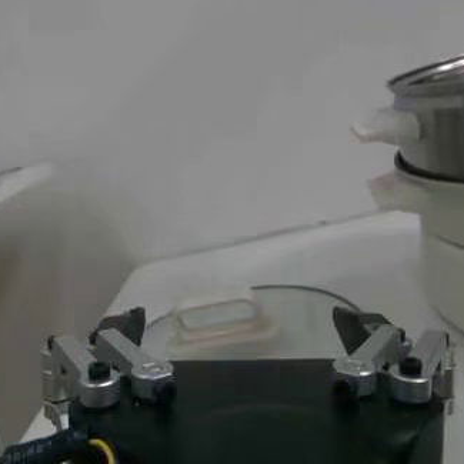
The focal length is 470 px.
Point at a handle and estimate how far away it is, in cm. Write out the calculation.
Pixel: (393, 127)
Edge pixels: (359, 122), (420, 129)
Span in the image = √((420 − 359)² + (129 − 122)²) = 61 px
True span ≈ 5.0 cm
Distance = focal length × true span ÷ span in the image = 470 × 5.0 ÷ 61 = 38.5 cm
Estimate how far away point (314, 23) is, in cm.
68.0
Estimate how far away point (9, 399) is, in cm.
94.9
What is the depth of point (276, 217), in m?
0.771
